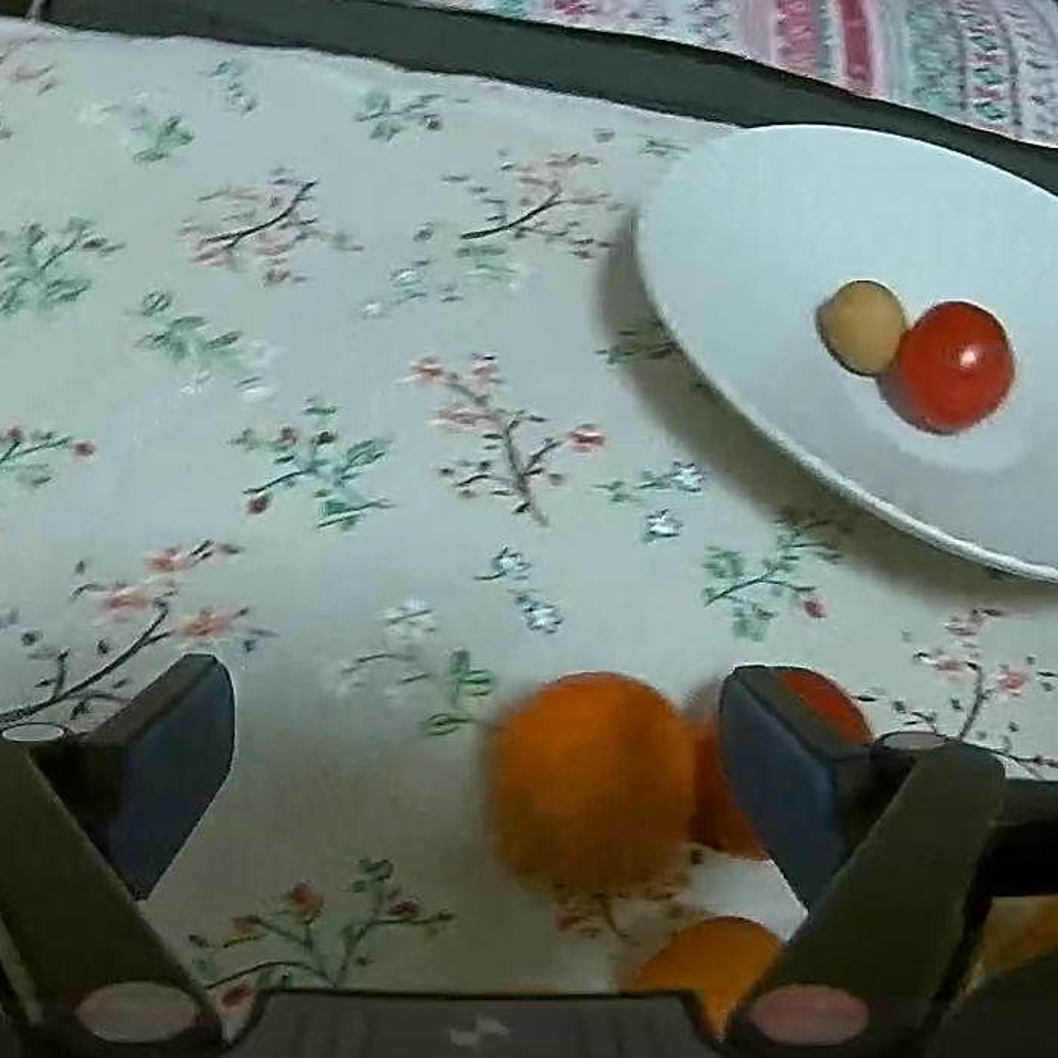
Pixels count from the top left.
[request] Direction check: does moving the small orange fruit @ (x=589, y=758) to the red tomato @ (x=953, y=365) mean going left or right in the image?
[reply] right
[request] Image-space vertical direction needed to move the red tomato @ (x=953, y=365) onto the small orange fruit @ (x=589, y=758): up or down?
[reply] down
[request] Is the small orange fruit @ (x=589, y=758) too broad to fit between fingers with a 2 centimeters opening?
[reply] yes
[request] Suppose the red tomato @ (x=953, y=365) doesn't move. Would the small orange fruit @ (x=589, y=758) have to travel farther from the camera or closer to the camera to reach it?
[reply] farther
